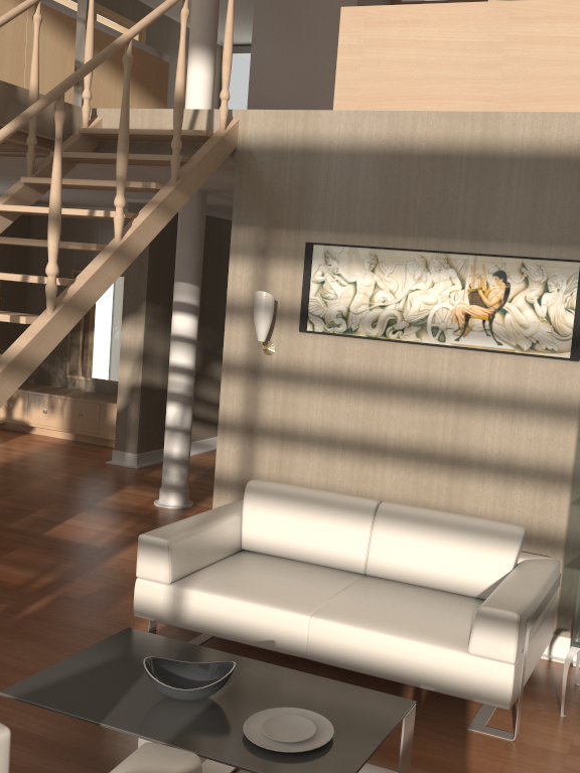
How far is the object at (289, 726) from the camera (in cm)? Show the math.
Opposite edges: (261, 725), (316, 730)
Real size ≈ 17.9 cm
Size in pixels = sqrt((316 - 261)^2 + (730 - 725)^2) = 55 px
Focal length ≈ 890 px
Depth = focal length * real size / size in pixels = 890 * 17.9 / 55 = 289.7 cm
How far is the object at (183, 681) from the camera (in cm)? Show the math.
Opposite edges: (143, 663), (234, 668)
Real size ≈ 31.8 cm
Size in pixels = sqrt((234 - 143)^2 + (668 - 663)^2) = 91 px
Depth = focal length * real size / size in pixels = 890 * 31.8 / 91 = 311.0 cm
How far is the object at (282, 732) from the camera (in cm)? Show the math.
Opposite edges: (243, 730), (334, 730)
Real size ≈ 29.6 cm
Size in pixels = 334 - 243 = 91 px
Depth = focal length * real size / size in pixels = 890 * 29.6 / 91 = 289.5 cm
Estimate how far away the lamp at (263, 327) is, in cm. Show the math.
Opposite edges: (265, 291), (263, 352)
Real size ≈ 33.5 cm
Size in pixels = sqrt((265 - 263)^2 + (352 - 291)^2) = 61 px
Depth = focal length * real size / size in pixels = 890 * 33.5 / 61 = 488.8 cm
